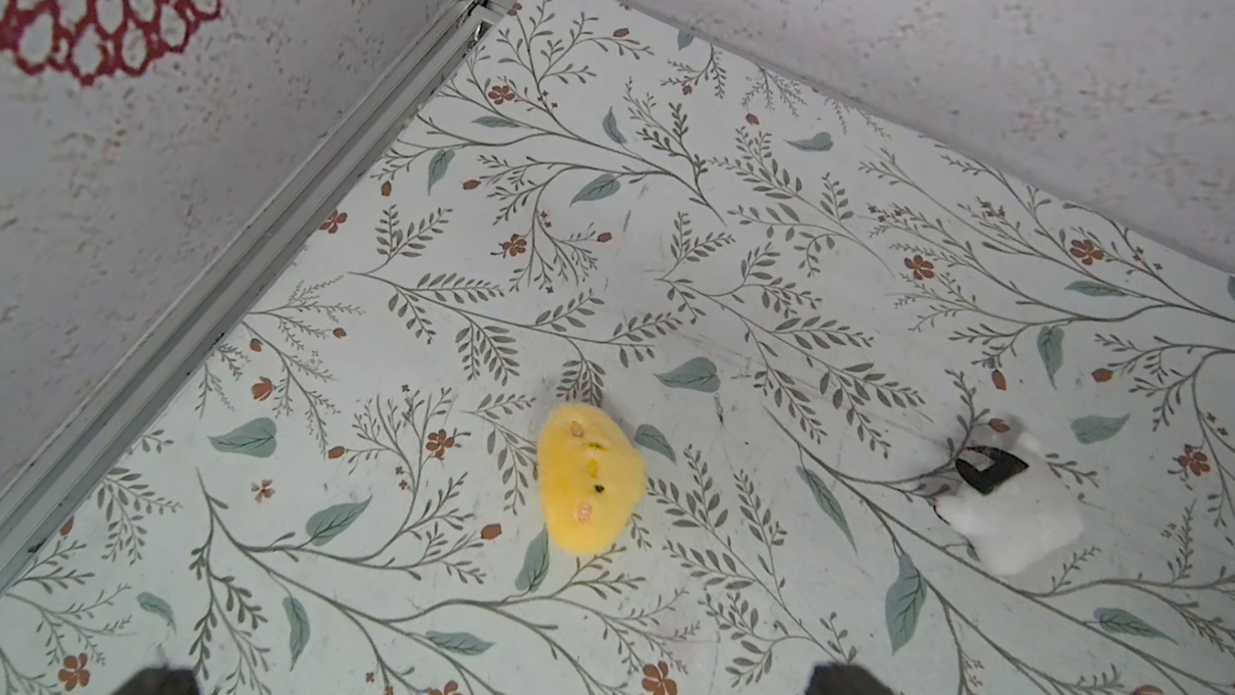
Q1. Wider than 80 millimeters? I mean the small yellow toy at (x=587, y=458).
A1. No.

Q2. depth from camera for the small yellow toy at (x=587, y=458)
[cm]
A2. 29.6

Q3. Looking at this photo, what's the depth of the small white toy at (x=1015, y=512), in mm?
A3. 286

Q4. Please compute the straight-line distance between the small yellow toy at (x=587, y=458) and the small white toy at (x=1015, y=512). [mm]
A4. 183

